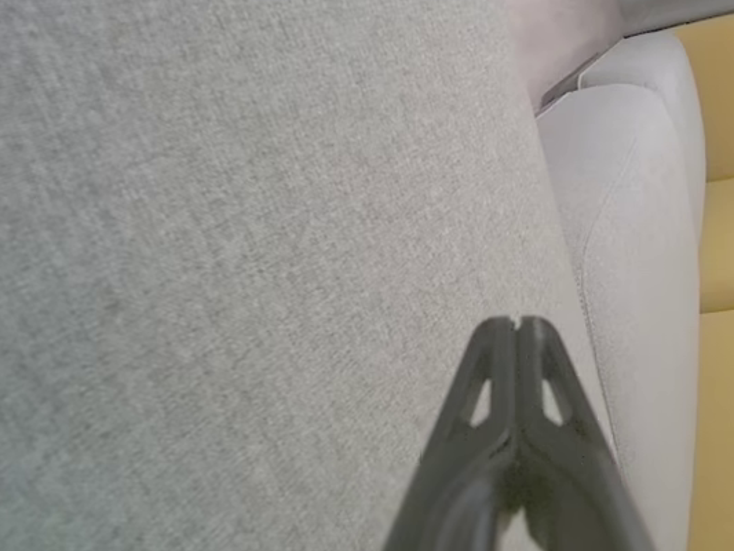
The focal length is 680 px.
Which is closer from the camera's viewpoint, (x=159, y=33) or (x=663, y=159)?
(x=159, y=33)

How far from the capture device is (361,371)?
0.192 meters

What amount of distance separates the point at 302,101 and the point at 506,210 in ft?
0.459

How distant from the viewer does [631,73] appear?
1662 millimetres

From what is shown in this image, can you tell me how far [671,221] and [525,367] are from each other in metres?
1.083

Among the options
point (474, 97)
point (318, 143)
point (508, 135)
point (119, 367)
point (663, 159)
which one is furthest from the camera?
point (663, 159)

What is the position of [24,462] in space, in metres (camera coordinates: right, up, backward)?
(-0.055, -0.031, -0.122)

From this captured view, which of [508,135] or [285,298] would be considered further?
[508,135]

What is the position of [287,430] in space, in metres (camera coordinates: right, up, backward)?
(-0.018, -0.037, -0.167)

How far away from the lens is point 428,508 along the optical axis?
71 mm

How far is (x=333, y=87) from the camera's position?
0.653 ft

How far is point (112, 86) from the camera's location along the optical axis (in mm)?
142

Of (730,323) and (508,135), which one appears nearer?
(508,135)

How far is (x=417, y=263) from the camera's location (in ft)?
0.737

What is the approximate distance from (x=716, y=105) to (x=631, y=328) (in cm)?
221.4

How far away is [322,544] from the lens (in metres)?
0.172

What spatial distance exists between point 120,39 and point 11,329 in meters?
0.060

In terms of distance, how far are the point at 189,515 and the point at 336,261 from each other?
0.242 ft

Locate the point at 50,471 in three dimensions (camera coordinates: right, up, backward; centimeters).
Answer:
(-5.2, -3.3, -12.5)

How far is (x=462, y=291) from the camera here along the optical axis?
248 millimetres

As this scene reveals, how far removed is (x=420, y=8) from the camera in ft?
0.840

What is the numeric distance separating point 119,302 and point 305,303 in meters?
0.049

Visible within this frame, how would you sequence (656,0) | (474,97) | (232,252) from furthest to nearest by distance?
(656,0) → (474,97) → (232,252)
